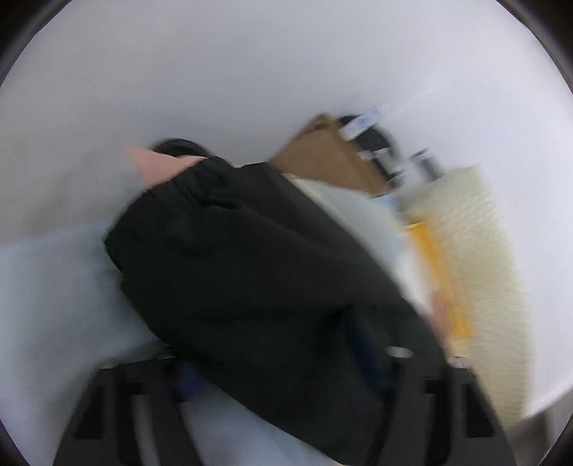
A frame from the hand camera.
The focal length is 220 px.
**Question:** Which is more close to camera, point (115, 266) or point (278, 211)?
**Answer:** point (115, 266)

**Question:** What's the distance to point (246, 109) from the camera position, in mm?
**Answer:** 610

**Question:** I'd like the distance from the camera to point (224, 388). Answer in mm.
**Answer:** 87

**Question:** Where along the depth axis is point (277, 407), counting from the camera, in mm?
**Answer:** 91

